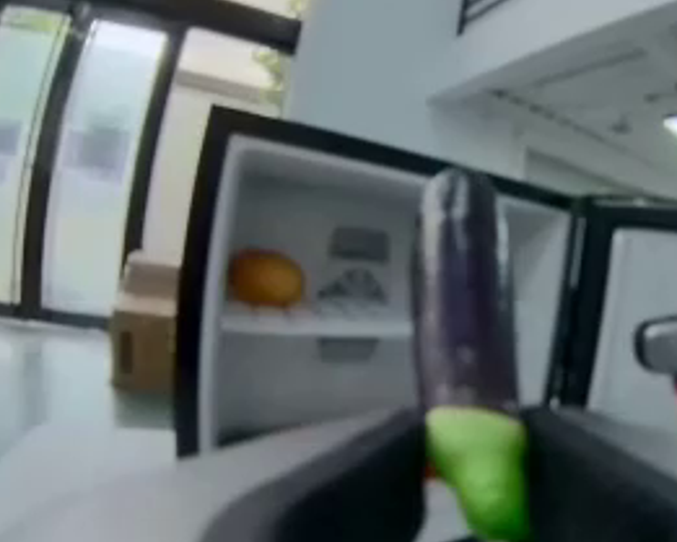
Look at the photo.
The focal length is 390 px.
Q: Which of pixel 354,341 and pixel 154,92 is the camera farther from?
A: pixel 154,92
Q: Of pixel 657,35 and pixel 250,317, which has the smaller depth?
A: pixel 250,317
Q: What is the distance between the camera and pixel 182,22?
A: 111.3 in
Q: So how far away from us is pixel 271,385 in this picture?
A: 22.0 in
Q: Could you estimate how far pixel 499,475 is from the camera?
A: 3.5 in
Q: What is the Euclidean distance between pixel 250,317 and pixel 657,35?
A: 96.5 in
